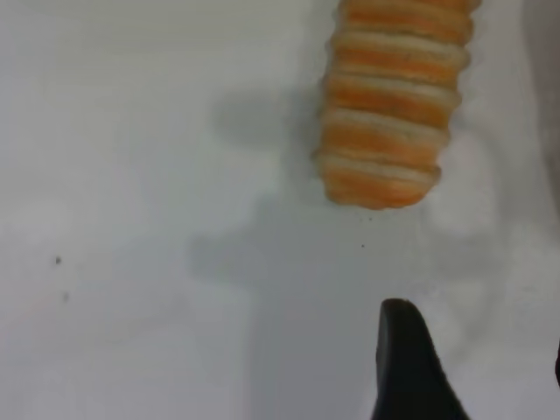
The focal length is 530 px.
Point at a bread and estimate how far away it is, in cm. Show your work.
Location: (401, 56)
Edge pixels: (324, 88), (455, 109)
Size in the image = sqrt((455 - 324)^2 + (109 - 88)^2) = 133 px
Actual size ≈ 6.3 cm
Depth = focal length * actual size / size in the image = 530 * 6.3 / 133 = 25.1 cm
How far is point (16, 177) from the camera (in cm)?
29.8
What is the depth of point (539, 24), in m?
0.278
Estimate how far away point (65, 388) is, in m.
0.309
